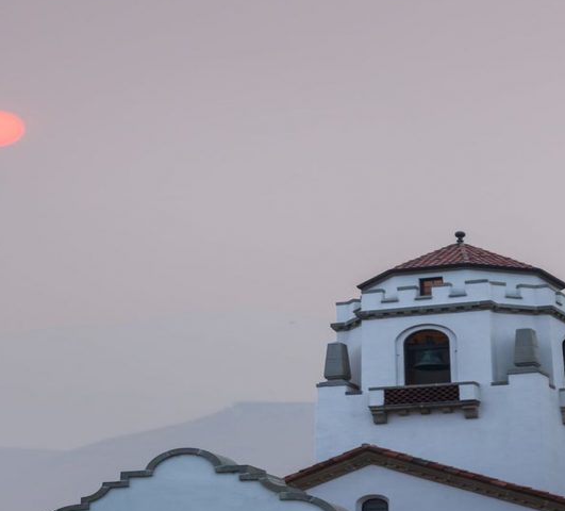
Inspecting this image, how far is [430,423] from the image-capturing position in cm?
3732

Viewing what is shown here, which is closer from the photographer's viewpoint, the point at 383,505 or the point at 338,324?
the point at 383,505

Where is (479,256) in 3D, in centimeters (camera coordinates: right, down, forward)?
(670, 2, 4097)

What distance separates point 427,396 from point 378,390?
5.17 ft

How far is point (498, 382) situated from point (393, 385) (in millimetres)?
3279

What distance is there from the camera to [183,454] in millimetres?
27684

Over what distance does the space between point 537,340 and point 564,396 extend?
1987mm

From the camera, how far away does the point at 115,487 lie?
27814 mm

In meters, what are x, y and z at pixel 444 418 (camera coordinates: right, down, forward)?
(5.00, 5.06, 37.24)

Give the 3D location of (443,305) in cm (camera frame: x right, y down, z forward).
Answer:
(514, 158, 3849)

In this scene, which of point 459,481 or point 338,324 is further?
point 338,324

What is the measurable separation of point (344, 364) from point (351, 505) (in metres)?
6.12

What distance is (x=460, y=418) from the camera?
37093mm

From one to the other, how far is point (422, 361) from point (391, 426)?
231 centimetres

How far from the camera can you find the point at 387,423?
3776 cm

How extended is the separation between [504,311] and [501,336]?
0.85m

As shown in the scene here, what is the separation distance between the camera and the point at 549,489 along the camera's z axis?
3575cm

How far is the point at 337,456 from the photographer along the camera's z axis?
118 feet

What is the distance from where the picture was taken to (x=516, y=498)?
3290 centimetres

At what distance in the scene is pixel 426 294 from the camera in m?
39.2
